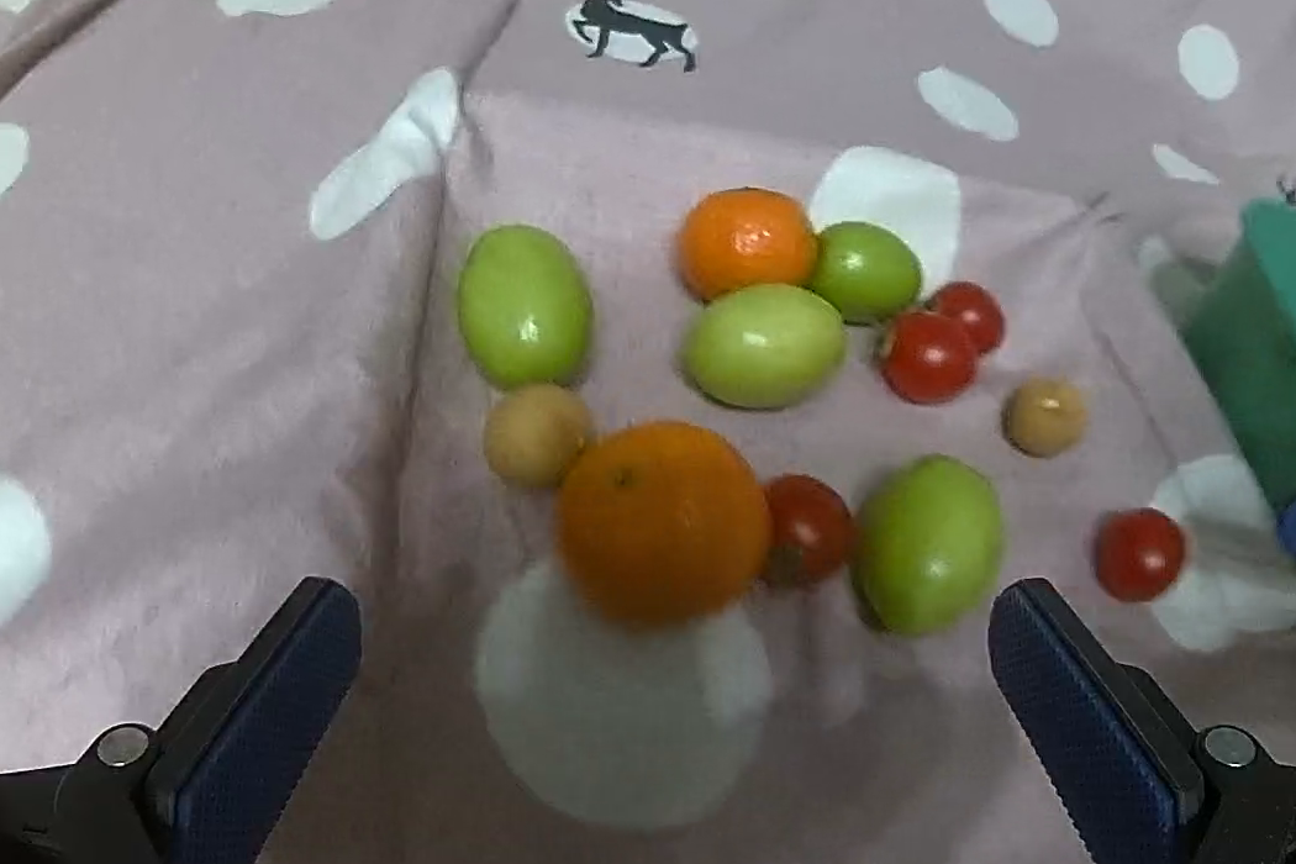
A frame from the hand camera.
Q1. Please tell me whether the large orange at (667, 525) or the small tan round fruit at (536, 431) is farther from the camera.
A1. the small tan round fruit

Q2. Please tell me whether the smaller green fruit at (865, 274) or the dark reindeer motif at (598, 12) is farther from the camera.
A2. the dark reindeer motif

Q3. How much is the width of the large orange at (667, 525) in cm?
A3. 4.4 cm

